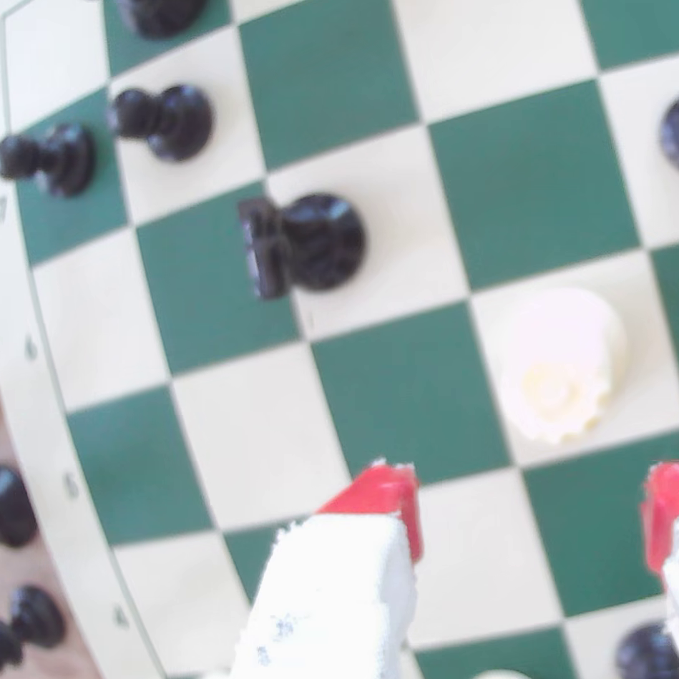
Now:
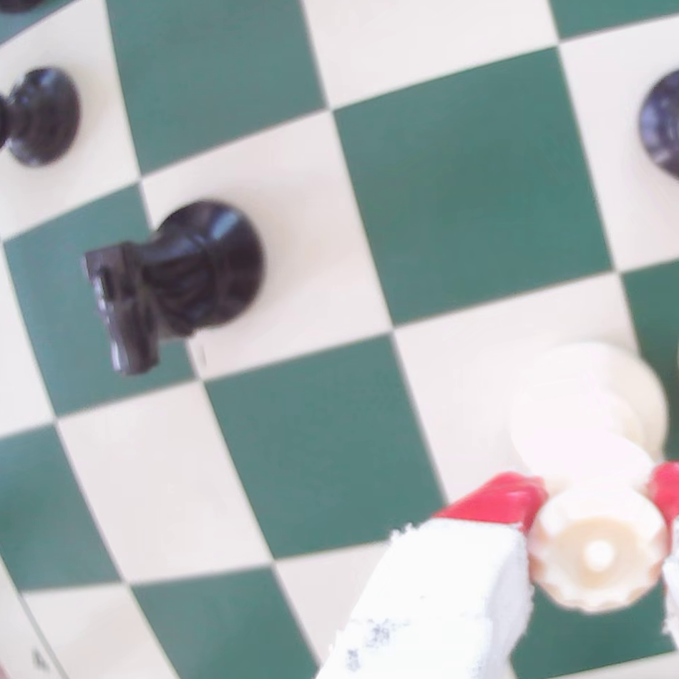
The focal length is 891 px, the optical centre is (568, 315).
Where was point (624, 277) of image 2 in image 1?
[651, 252]
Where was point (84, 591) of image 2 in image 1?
[176, 541]
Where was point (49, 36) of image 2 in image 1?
[186, 60]
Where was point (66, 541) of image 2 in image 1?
[164, 494]
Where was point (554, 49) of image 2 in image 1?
[595, 81]
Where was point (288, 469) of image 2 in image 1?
[377, 416]
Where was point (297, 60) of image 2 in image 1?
[398, 86]
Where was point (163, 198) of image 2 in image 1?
[285, 191]
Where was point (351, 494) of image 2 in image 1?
[429, 436]
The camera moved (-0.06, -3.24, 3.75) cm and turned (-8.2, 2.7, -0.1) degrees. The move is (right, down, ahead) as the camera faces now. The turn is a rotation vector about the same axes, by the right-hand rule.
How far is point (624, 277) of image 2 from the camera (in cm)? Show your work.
Same point in image 1: (651, 252)
Lens distortion: small
Without the rotation = (651, 252) rotated by (8.2, -2.7, 0.1) degrees = (610, 122)
Disparity in y = 122 − 277 = -155 px
Pixels from centre = 122 − 315 = -193 px
Depth = (focal length × move down − pixels from centre × move ahead) ÷ disparity = (891 × (-3.24) − (-193) × 3.75) ÷ (-155) = (-2886.84 − (-723.75)) ÷ (-155) = -2163.09 ÷ (-155) = 14.0 cm
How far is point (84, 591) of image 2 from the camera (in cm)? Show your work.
Same point in image 1: (176, 541)
Lens distortion: too large to triangulate
Depth by eye ≈ 15.5 cm
